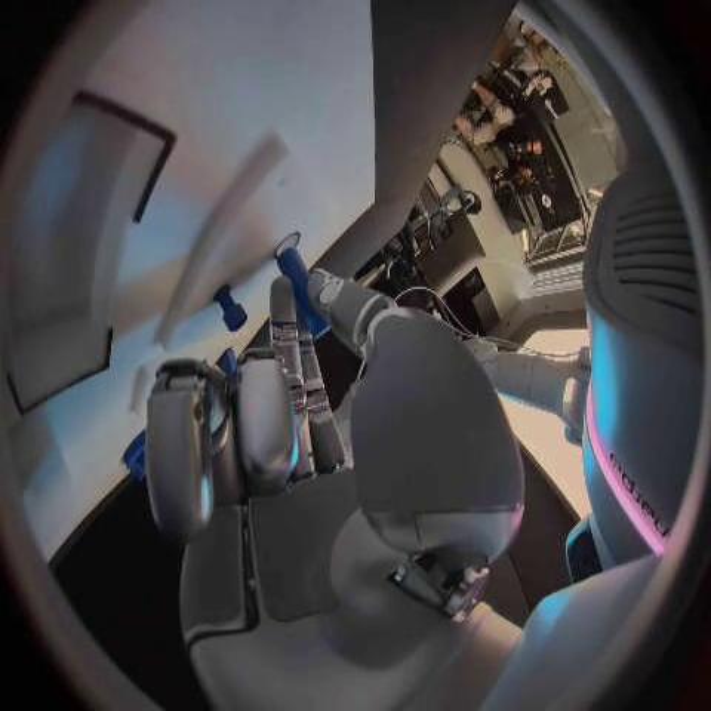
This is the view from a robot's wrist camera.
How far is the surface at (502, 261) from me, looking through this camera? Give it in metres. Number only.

2.236

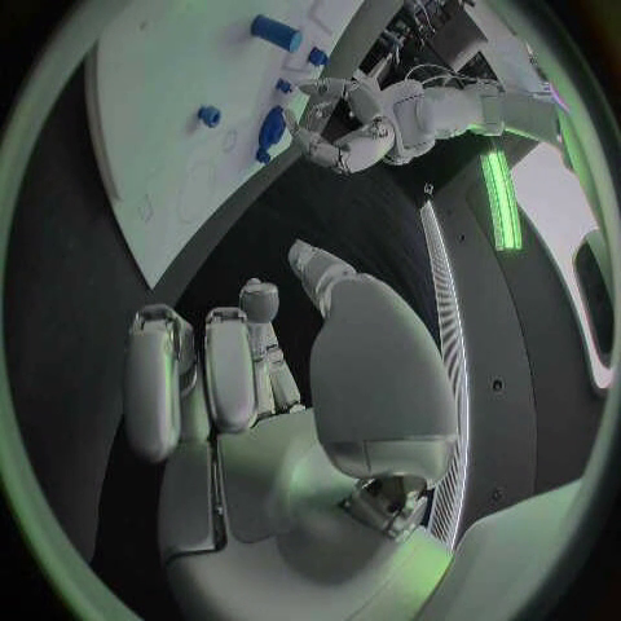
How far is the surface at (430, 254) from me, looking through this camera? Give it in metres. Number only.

2.396

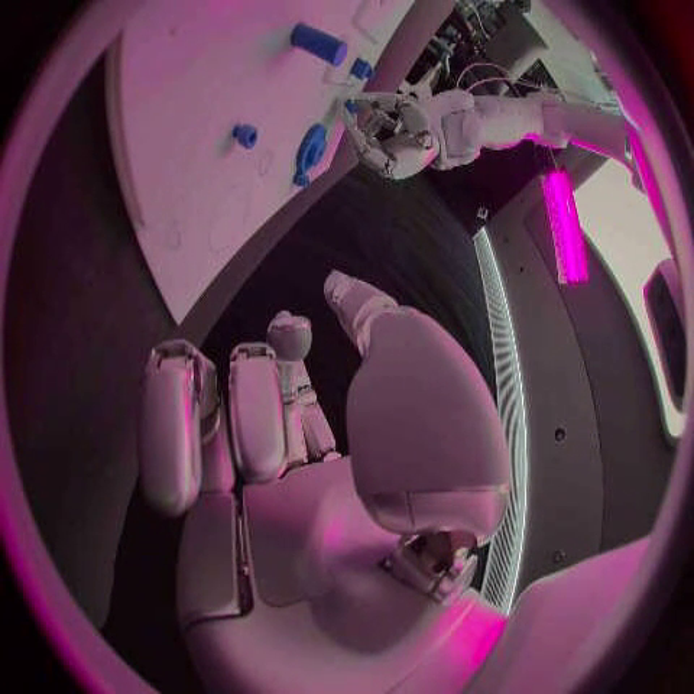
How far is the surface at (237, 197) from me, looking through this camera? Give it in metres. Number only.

0.157

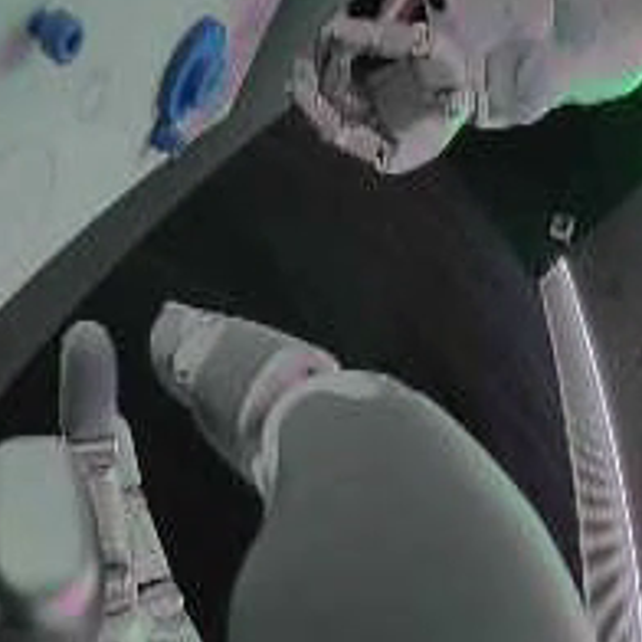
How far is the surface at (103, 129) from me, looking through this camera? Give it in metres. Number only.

0.224

